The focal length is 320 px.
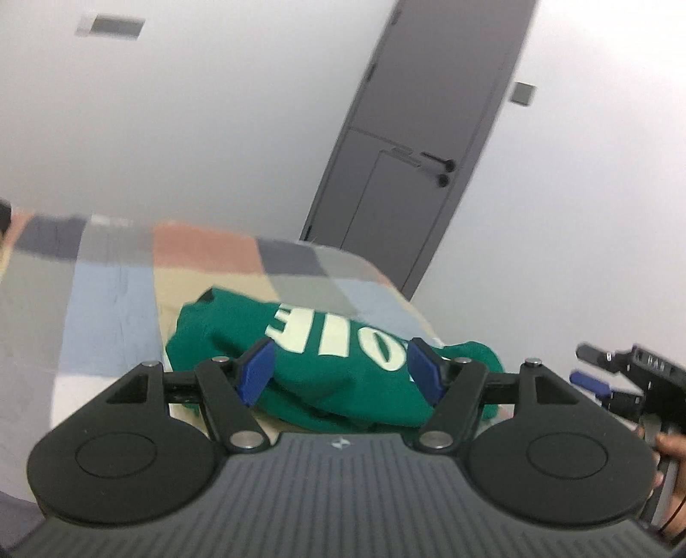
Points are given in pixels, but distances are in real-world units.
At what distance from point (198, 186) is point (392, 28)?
1486mm

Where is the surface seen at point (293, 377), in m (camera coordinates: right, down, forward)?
(-0.058, 0.111, 0.365)

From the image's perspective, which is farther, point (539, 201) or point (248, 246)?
point (539, 201)

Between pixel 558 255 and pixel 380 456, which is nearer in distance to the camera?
pixel 380 456

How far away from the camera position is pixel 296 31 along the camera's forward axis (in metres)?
1.30

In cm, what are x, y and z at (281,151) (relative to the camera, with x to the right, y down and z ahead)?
(-33.8, -71.2, 165.5)

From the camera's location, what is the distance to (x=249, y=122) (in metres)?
1.47

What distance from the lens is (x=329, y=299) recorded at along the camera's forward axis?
2.318 feet

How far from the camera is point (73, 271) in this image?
17.32 inches

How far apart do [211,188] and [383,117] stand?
0.98 metres

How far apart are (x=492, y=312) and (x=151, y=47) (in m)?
1.85

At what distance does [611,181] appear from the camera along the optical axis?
0.80m

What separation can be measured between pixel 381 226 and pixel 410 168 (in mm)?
317

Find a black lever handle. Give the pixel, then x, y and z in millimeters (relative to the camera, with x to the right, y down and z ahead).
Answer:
(448, 165), at (450, -500, 1285)

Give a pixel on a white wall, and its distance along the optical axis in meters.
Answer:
(193, 129), 1.324 meters

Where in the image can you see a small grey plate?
(108, 26)

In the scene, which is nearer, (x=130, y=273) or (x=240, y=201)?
(x=130, y=273)

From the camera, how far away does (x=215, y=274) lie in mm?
603

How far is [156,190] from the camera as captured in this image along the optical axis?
4.509 ft

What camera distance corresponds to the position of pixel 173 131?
1.27 meters
